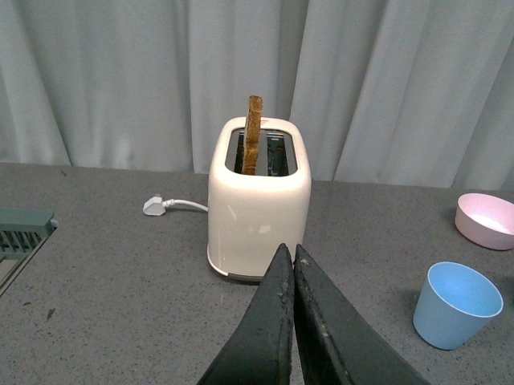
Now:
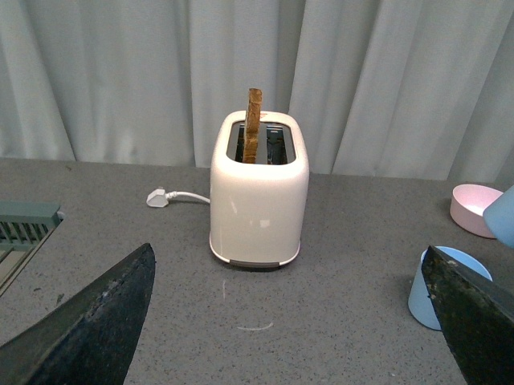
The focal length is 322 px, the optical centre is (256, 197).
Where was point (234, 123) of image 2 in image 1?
[233, 131]
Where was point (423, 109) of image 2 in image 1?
[428, 115]
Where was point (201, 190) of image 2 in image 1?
[199, 197]
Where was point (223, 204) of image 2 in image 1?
[222, 216]
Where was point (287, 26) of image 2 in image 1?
[288, 29]
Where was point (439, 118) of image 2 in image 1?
[444, 125]
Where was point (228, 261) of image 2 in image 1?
[226, 274]
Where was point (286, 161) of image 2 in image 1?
[287, 171]
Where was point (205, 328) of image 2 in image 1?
[201, 346]
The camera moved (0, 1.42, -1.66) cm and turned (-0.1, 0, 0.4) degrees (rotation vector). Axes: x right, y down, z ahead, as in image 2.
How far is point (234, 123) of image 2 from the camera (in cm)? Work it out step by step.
Same point in image 1: (233, 131)
Lens distortion: small
Without the rotation = (233, 131) rotated by (0.1, 0, -0.4) degrees = (233, 131)
Disparity in y = 131 - 123 = 8 px, too small to triangulate
Depth by eye ~ 48.7 cm
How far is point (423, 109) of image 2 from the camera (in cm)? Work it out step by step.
Same point in image 1: (428, 115)
Lens distortion: small
Without the rotation = (428, 115) rotated by (0.1, 0, -0.4) degrees = (427, 113)
Disparity in x = 427 - 423 = 4 px, too small to triangulate
Depth by eye ~ 62.6 cm
